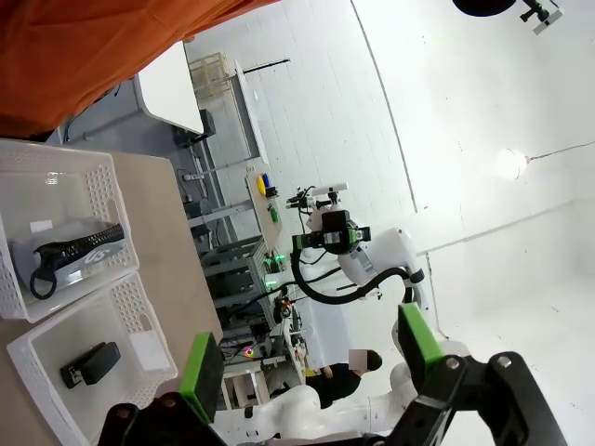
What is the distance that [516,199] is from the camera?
3959mm

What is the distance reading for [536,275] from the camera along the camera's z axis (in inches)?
162.04

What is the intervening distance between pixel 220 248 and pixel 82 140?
2.04 meters

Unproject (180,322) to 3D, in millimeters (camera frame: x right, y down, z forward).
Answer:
(-298, 238, 794)

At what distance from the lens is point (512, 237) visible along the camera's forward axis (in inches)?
159.88

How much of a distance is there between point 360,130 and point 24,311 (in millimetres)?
4075

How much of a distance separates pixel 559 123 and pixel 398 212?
287.3 centimetres

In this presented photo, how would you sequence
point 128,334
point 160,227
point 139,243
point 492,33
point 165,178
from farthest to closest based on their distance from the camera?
1. point 492,33
2. point 165,178
3. point 160,227
4. point 139,243
5. point 128,334

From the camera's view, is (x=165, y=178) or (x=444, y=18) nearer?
(x=165, y=178)

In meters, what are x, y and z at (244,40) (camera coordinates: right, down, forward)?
(-0.703, -2.443, 3.893)

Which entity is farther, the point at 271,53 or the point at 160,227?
the point at 271,53

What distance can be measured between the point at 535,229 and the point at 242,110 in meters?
4.21

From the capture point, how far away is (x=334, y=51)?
384.1 centimetres

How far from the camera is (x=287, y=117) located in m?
4.03

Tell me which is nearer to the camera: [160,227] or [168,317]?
[168,317]

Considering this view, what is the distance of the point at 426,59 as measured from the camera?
375.3 centimetres

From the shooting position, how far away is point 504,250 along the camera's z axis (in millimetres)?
4100

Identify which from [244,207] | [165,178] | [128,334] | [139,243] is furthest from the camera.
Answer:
[244,207]

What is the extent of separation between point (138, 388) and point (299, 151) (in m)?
3.79

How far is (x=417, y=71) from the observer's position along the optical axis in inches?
149.34

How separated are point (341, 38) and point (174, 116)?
3.50 metres

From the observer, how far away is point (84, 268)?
0.48 meters

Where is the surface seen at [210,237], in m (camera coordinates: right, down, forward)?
(-0.897, 0.092, 3.349)
